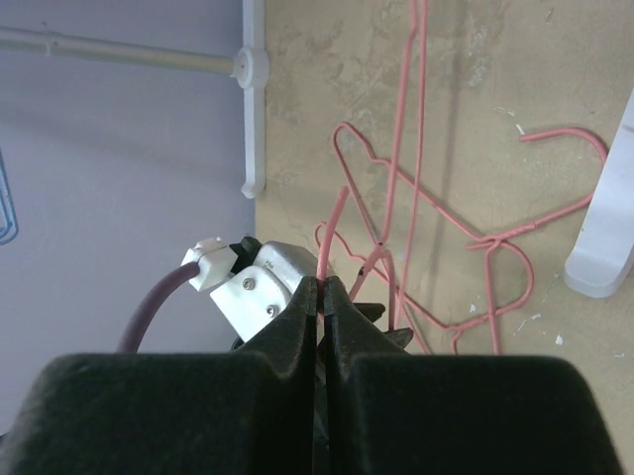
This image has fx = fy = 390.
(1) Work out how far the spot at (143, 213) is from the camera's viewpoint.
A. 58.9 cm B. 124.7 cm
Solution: A
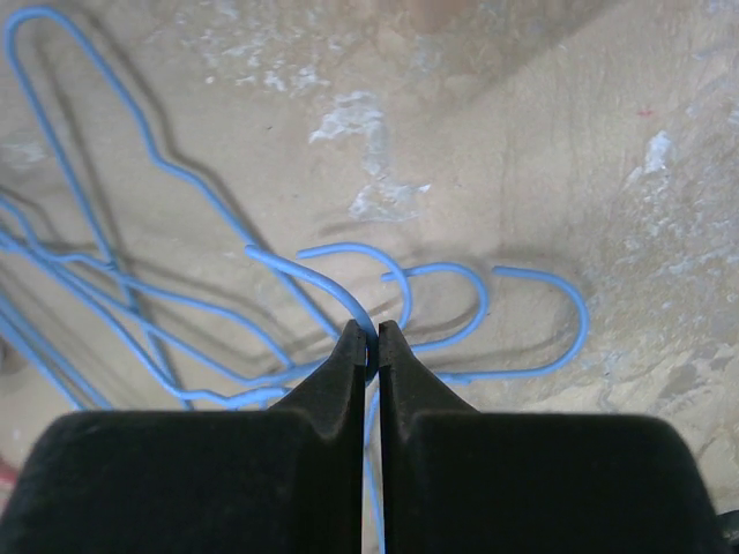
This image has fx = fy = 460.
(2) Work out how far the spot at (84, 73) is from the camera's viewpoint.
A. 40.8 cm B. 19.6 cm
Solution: B
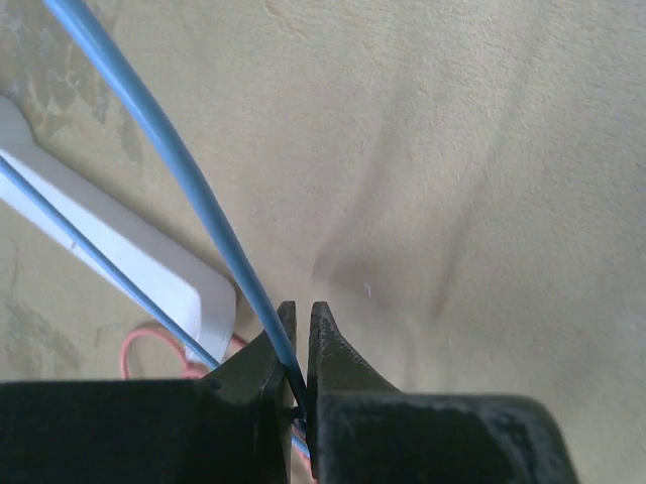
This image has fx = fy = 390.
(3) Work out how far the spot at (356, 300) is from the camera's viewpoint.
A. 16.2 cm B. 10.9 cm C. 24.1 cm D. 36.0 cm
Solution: A
